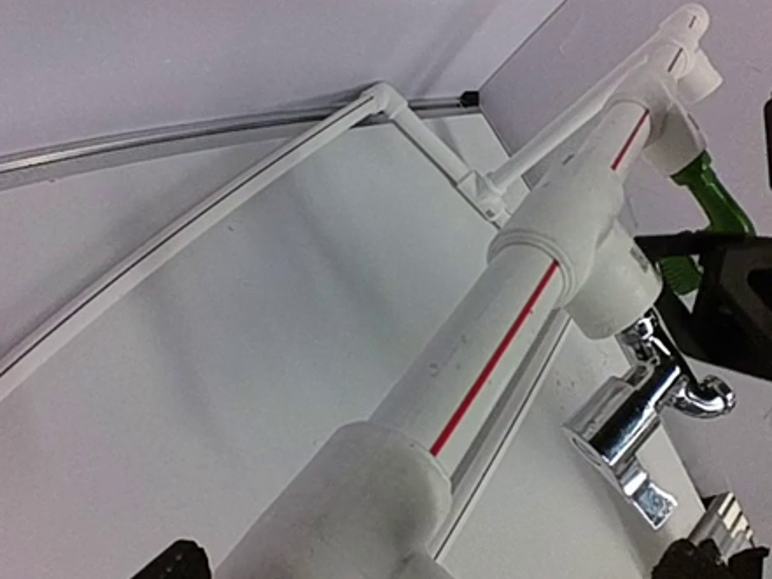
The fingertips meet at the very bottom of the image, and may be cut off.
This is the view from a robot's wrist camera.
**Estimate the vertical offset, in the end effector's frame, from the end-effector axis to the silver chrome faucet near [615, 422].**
down: 5.9 cm

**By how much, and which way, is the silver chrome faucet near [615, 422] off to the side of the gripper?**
right: 6.7 cm

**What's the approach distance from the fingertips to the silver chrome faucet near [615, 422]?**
around 11.0 cm

